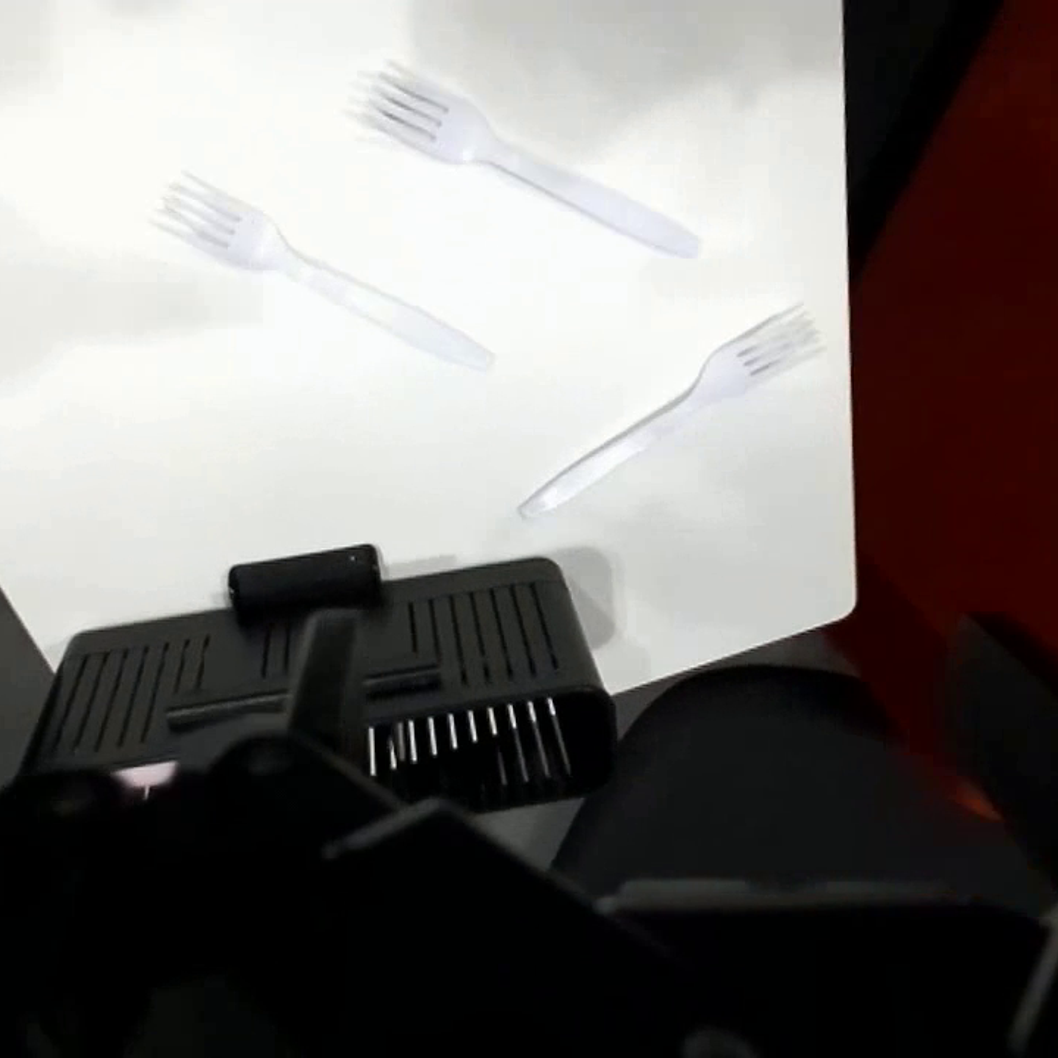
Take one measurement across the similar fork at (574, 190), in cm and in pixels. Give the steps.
Physical size ≈ 15.9 cm
Edge pixels: (368, 87), (697, 252)
Apparent size = √((697 − 368)² + (252 − 87)²) = 368 px
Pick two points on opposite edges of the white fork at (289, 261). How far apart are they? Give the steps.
Physical size ≈ 15.7 cm
Edge pixels: (165, 196), (488, 366)
Apparent size = √((488 − 165)² + (366 − 196)²) = 365 px
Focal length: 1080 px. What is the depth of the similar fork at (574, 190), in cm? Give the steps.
Distance from the camera = focal length × physical size / apparent size = 1080 × 15.9 / 368 = 46.7 cm
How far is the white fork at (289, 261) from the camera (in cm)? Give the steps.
Distance from the camera = focal length × physical size / apparent size = 1080 × 15.7 / 365 = 46.5 cm
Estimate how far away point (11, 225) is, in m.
0.447
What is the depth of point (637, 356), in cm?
50.0
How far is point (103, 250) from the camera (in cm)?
45.6
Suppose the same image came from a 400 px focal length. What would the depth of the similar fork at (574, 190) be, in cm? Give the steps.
Distance from the camera = focal length × physical size / apparent size = 400 × 15.9 / 368 = 17.3 cm
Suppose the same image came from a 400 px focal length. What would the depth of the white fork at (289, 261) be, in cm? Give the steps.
Distance from the camera = focal length × physical size / apparent size = 400 × 15.7 / 365 = 17.2 cm
